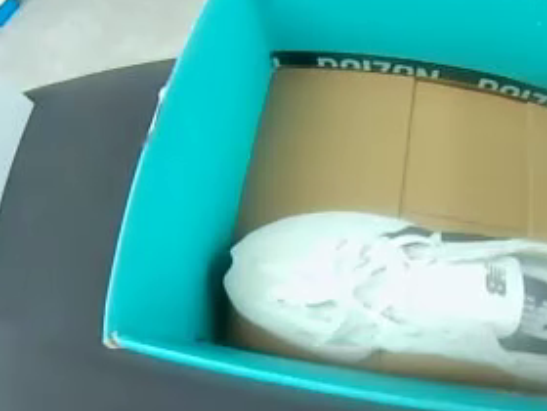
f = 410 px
Depth-wise, which is further back, the surface at column 356, row 108 or the surface at column 155, row 327?
the surface at column 356, row 108
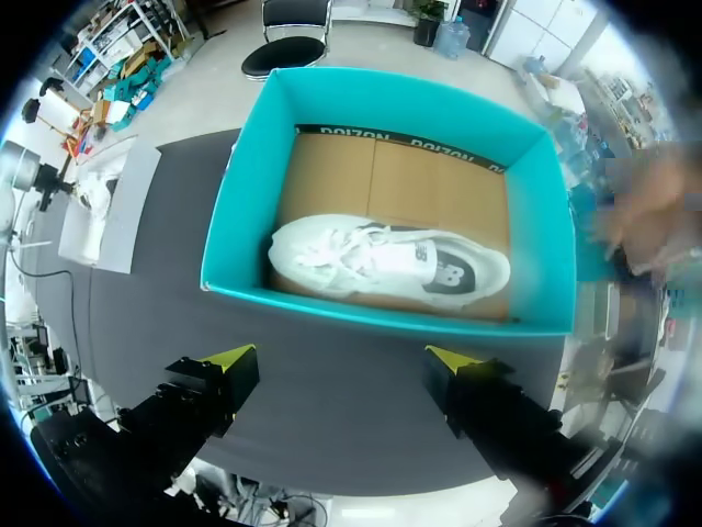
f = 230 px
Depth-wise, which is further back, the surface at column 180, row 323 or the surface at column 226, row 219?
the surface at column 180, row 323
